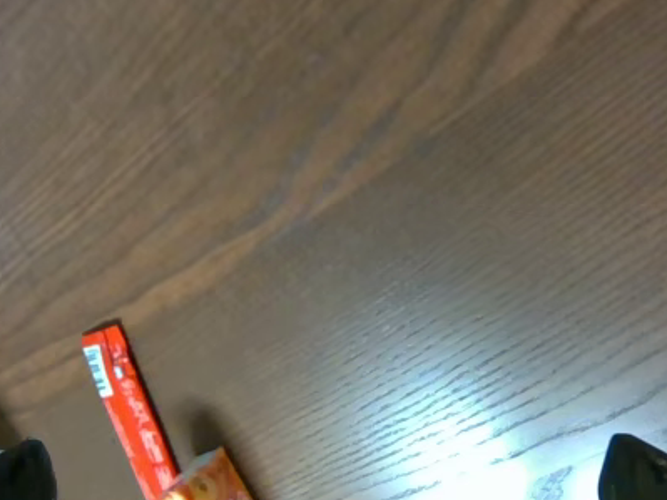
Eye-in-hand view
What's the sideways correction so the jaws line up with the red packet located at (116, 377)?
left: 12.7cm
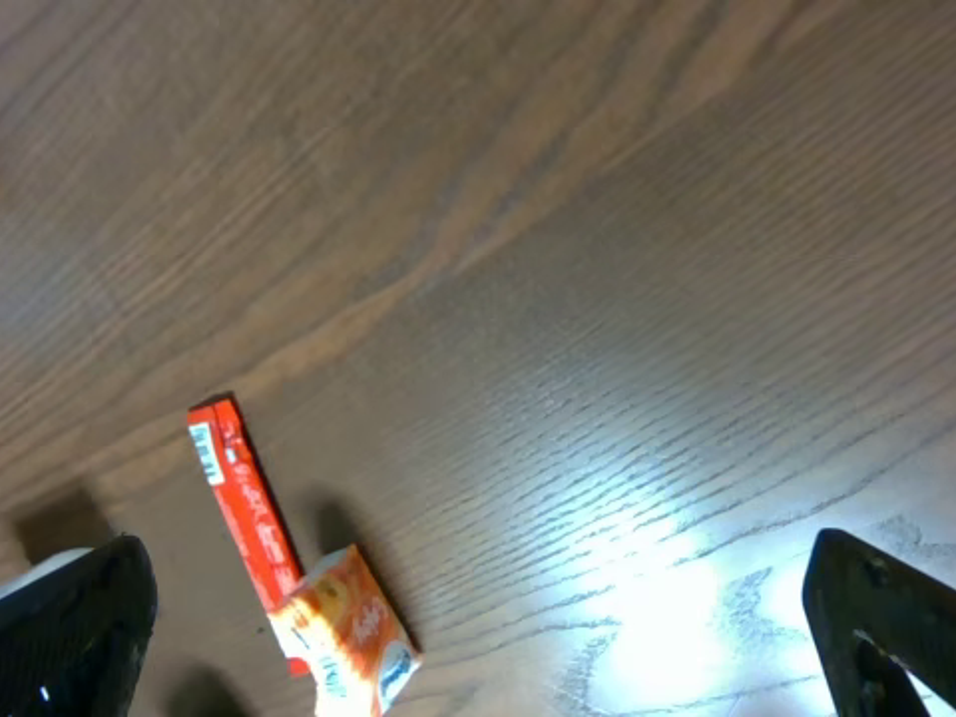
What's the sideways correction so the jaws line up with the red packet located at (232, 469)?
left: 12.5cm
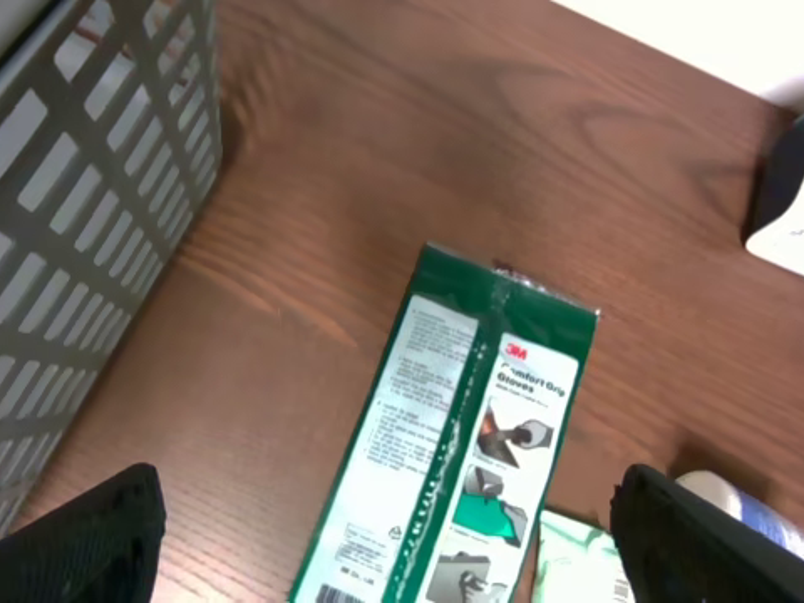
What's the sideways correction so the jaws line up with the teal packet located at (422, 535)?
right: 2.2cm
